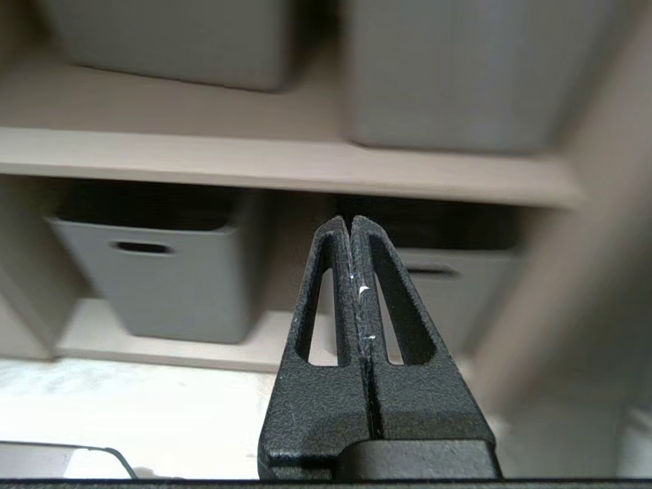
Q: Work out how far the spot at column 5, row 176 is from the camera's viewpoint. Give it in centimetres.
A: 59.6cm
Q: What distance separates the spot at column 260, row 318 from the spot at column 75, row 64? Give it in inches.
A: 19.6in
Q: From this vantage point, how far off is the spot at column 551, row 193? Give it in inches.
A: 18.6in
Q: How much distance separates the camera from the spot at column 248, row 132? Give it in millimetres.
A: 516mm
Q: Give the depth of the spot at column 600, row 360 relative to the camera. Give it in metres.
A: 0.415m
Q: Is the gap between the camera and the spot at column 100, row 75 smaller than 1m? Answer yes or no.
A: Yes
